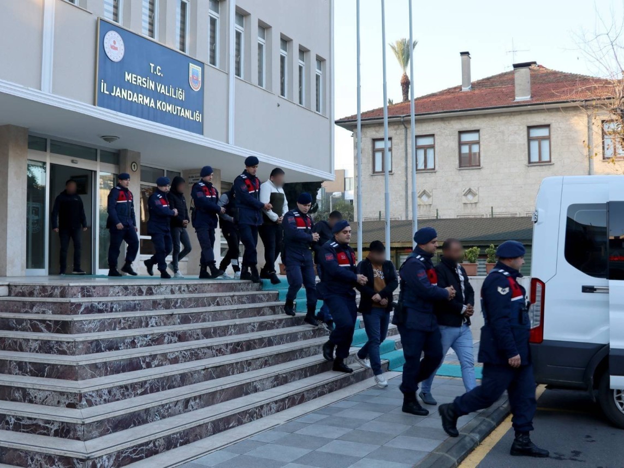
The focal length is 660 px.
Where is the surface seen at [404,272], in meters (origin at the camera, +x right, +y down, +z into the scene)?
(1.00, 0.41, 7.09)

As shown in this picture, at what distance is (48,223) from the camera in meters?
12.6

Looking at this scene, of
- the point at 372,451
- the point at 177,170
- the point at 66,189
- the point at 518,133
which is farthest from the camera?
the point at 518,133

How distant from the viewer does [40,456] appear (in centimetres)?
500

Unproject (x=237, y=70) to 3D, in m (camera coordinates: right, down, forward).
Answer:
(-1.79, -3.93, 15.89)

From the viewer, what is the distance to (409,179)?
112 feet

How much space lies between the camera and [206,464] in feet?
17.1

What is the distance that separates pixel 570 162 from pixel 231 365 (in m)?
27.7

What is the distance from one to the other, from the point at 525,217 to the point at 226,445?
2807 cm

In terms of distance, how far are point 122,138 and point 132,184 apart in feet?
5.24

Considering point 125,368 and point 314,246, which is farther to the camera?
point 314,246

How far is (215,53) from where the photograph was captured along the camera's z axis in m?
15.0

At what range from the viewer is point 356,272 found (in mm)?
8545

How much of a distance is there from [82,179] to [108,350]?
7632 mm

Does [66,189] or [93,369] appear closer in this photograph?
[93,369]

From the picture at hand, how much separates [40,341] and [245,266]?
4390 mm

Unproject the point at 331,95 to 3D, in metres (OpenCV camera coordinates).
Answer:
(0.58, -4.09, 19.56)

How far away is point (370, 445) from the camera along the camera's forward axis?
5893mm

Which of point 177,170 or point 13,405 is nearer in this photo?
point 13,405

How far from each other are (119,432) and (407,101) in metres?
35.3

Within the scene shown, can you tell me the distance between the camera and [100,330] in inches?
274

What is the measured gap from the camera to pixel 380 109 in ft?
120

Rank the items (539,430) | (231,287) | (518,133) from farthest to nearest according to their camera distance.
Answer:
(518,133) > (231,287) > (539,430)
